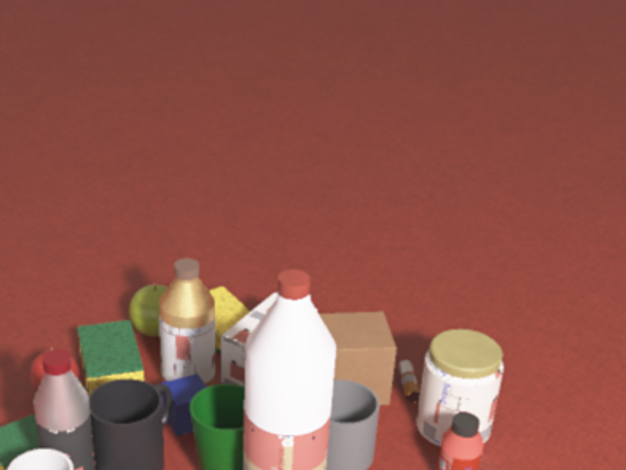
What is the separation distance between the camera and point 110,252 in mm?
1584

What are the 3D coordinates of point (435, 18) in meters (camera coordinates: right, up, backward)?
(0.298, 0.531, -2.620)

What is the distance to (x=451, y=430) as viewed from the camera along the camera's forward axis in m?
1.14

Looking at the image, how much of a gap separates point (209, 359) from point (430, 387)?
0.28m

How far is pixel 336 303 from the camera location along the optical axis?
149.2cm

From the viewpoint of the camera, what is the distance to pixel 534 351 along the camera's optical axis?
1.42 metres

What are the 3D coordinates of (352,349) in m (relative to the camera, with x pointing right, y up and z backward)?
(0.048, -0.139, -1.245)

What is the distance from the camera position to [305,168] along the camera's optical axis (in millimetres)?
1870

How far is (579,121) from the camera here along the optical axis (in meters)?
2.10

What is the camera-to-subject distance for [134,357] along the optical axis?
1296 mm

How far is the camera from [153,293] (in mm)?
1368
